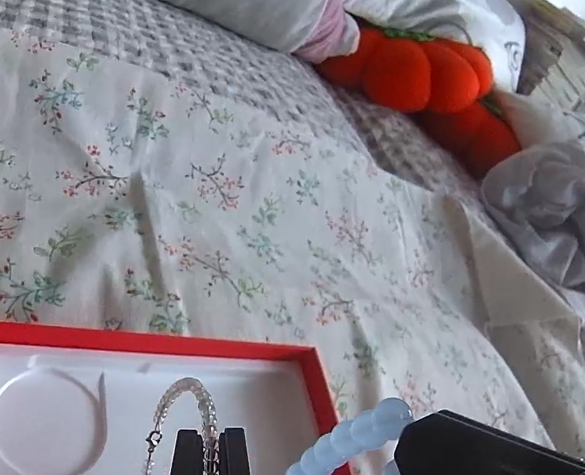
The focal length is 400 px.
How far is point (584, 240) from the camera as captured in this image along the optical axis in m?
0.668

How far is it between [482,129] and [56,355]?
0.845 metres

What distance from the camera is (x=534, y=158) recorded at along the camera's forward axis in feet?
2.342

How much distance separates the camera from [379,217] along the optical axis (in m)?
0.529

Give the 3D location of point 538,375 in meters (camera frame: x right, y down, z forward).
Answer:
(0.298, 0.148, 0.488)

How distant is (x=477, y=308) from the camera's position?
0.555m

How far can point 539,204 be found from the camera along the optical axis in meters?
0.691

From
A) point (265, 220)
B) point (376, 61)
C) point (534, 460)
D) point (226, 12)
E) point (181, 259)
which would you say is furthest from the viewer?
point (376, 61)

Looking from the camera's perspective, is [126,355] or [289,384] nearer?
[126,355]

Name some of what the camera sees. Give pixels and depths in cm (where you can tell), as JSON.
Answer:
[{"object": "blue bracelet", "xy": [352, 452]}, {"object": "red jewelry box", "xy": [145, 339], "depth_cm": 19.9}, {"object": "clear crystal bead bracelet", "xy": [176, 391]}, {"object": "white molded insert", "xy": [61, 428], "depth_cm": 16.8}]

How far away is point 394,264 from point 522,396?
0.206 metres

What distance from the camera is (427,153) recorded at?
765 mm

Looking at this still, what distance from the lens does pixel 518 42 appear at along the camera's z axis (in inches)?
39.59

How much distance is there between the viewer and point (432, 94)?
2.598 feet

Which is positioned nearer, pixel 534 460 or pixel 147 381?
pixel 534 460

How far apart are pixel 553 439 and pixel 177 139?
496mm

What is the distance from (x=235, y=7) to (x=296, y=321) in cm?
50.1

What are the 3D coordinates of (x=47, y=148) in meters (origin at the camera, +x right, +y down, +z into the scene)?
(-0.188, -0.077, 0.332)
